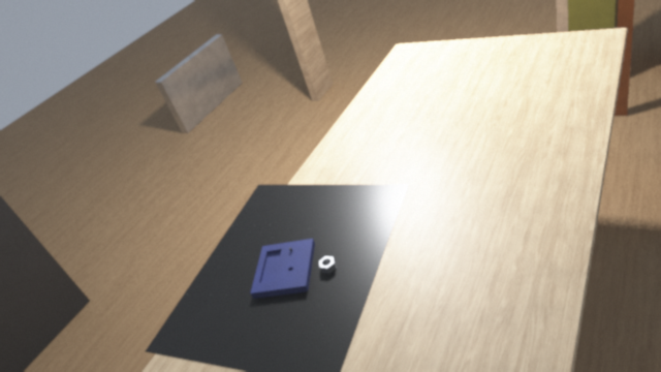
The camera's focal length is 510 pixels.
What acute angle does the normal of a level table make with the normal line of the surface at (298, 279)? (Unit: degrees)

0

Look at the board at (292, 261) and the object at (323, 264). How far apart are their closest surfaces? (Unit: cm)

2

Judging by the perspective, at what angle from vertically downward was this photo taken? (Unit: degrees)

55

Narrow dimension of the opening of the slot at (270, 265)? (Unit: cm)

4

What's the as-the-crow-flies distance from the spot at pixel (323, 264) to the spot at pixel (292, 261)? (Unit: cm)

7

